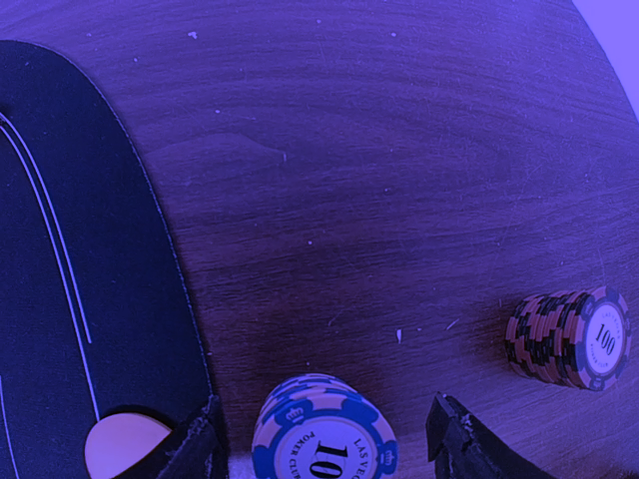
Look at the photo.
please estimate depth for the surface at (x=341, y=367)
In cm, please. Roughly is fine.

12 centimeters.

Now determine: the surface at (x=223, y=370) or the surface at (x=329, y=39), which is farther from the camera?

The surface at (x=329, y=39).

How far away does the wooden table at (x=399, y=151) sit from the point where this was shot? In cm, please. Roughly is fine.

14 centimeters.

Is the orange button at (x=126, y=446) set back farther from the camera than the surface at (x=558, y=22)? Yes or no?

No.

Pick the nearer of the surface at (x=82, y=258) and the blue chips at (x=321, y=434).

The blue chips at (x=321, y=434).

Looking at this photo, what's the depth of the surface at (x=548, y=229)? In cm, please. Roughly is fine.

14 centimeters.

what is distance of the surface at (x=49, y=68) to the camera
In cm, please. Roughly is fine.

13 centimeters.

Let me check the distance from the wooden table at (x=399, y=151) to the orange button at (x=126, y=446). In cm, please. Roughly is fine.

16 centimeters.

